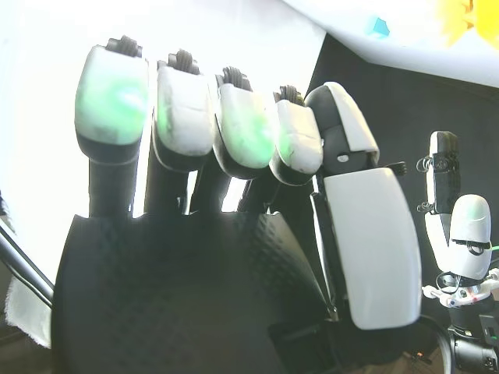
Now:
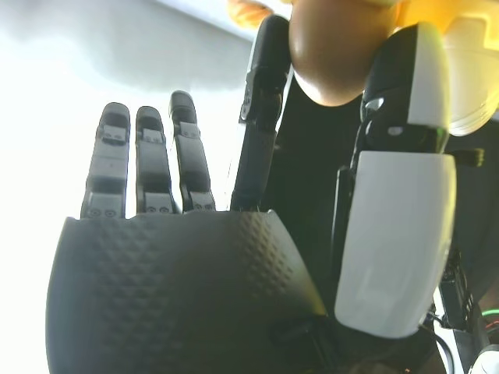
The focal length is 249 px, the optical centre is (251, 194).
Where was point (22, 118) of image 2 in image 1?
[117, 29]
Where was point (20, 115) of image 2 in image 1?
[117, 27]
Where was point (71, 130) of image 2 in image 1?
[147, 47]
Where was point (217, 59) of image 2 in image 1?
[259, 14]
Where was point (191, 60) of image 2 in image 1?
[239, 10]
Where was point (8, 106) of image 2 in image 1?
[110, 18]
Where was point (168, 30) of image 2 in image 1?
out of view
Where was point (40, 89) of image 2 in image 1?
[132, 10]
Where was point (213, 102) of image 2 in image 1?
[252, 50]
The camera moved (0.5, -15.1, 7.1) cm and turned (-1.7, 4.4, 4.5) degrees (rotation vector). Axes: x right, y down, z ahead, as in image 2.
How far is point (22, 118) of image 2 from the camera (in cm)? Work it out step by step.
Same point in image 1: (117, 29)
Lens distortion: too large to triangulate
Depth ≈ 24.9 cm
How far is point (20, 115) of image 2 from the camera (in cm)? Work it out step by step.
Same point in image 1: (117, 27)
Lens distortion: too large to triangulate
Depth ≈ 24.7 cm
